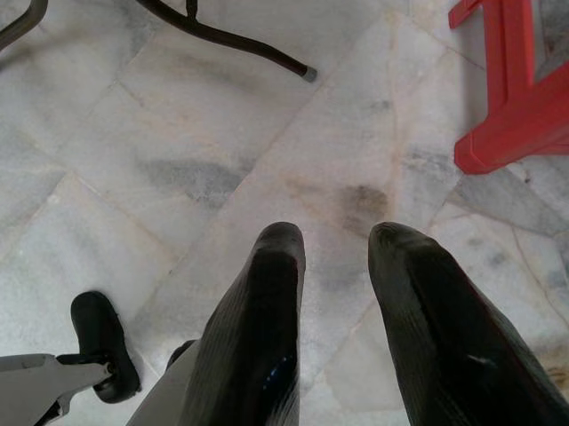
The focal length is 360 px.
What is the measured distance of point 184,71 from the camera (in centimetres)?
70.1

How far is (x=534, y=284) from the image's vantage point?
2.149 ft

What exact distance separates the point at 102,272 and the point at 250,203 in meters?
0.296

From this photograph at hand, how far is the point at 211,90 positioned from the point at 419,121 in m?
0.405

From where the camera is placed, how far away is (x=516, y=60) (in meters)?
0.525

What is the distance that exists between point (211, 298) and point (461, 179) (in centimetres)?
51.4

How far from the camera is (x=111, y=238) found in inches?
25.99

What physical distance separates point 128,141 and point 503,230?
0.724 metres

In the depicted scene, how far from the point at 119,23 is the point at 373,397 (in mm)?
859

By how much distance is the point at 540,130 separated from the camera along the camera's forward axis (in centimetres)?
49.0

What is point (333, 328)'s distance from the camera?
645 mm

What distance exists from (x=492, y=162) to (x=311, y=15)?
443 millimetres

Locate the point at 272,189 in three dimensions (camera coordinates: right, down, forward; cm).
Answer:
(-2.3, -3.7, 67.1)

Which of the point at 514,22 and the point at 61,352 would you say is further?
the point at 61,352

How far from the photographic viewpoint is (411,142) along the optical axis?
68.3 centimetres

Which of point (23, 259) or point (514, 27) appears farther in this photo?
point (23, 259)

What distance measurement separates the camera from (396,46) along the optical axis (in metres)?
0.708

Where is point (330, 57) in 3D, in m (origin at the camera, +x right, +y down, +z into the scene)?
(0.089, -0.299, 0.705)

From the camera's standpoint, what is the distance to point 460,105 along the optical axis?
692 millimetres

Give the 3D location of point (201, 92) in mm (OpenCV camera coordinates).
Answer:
(-161, -226, 695)
